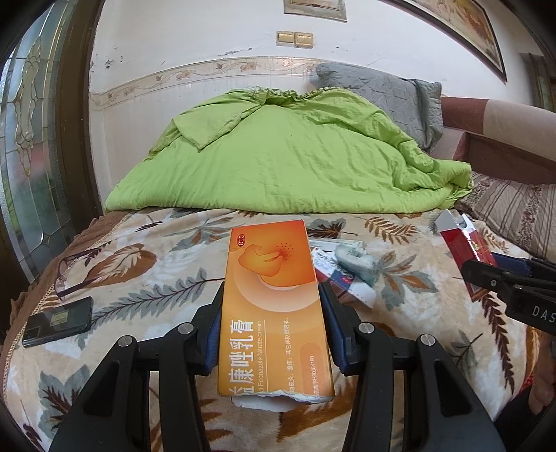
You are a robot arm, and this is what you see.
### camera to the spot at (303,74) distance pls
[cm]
76.7 centimetres.

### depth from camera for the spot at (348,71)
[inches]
26.8 inches.

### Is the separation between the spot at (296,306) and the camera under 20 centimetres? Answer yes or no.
Yes.

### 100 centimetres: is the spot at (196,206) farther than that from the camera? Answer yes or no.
No.

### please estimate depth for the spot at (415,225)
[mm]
483 millimetres.

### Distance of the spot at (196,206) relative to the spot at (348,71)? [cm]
81.2 centimetres.

